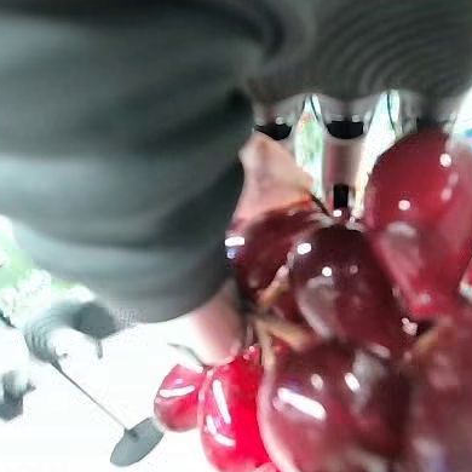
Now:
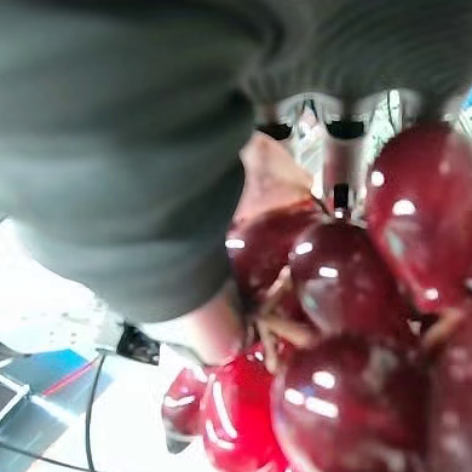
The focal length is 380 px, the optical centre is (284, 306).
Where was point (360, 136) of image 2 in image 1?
on the gripper
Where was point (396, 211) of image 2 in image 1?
moved
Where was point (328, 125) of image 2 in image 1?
on the gripper
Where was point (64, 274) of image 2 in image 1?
on the gripper
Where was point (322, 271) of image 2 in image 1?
moved
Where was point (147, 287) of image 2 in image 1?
on the gripper
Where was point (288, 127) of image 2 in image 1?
on the gripper
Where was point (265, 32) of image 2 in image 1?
on the gripper
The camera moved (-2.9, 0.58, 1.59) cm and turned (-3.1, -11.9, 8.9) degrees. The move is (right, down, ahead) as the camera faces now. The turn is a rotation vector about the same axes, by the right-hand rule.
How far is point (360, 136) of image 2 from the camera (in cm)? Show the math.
Match in image 1: it moves with the camera, so can't triangulate
Estimated depth ≈ 10.9 cm
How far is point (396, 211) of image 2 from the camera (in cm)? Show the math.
Match in image 1: it moved, so can't triangulate
Estimated depth ≈ 7.7 cm
